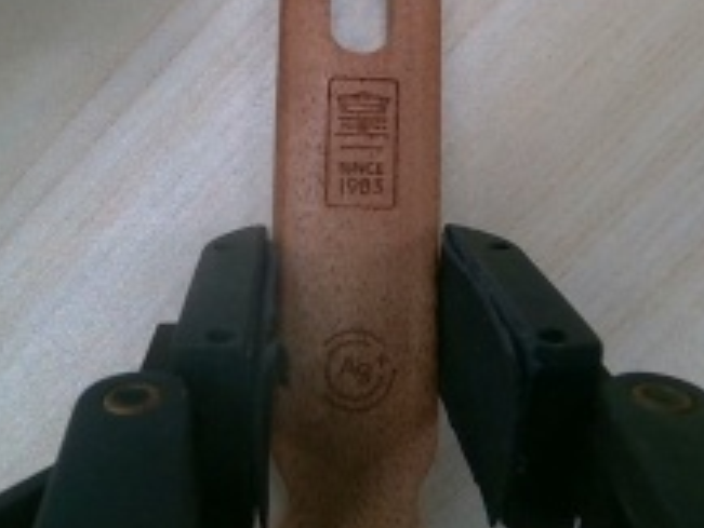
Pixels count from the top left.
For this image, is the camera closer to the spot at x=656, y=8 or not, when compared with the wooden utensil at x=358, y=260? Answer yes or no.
No.
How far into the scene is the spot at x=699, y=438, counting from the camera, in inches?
2.6 in.
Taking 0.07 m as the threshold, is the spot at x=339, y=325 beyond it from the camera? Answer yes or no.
Yes.
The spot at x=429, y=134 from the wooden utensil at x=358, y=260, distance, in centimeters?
1.9 cm.
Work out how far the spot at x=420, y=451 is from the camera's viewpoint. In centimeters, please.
8.8 cm.
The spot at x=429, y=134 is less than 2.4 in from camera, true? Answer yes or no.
No.
